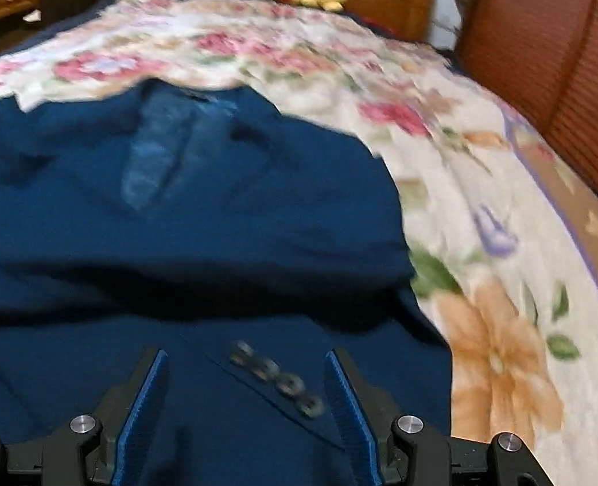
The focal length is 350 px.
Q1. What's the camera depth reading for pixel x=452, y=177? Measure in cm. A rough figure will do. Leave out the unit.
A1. 45

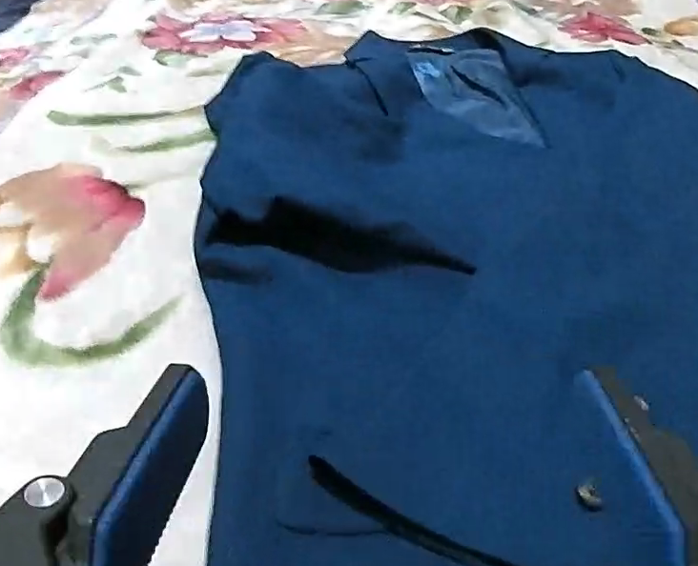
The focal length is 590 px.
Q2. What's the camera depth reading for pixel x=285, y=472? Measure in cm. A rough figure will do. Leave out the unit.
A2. 20

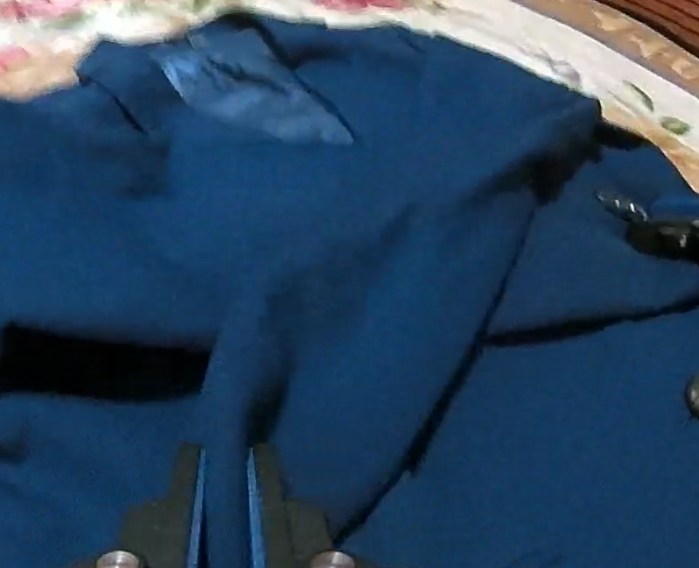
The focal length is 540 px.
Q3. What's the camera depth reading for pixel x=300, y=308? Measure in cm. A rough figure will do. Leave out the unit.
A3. 17

